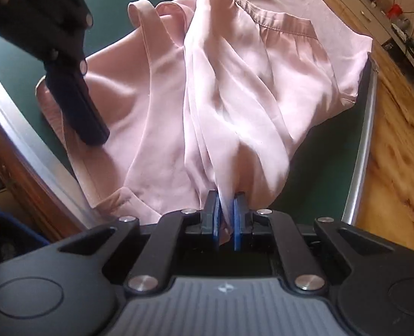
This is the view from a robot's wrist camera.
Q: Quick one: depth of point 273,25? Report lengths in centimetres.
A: 27.7 cm
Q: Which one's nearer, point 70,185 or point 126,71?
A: Point 70,185
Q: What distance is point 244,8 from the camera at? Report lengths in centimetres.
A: 26.2 cm
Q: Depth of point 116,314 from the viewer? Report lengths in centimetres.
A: 4.9 cm
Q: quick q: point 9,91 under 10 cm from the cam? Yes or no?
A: No
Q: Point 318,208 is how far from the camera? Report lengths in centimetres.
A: 24.7 cm
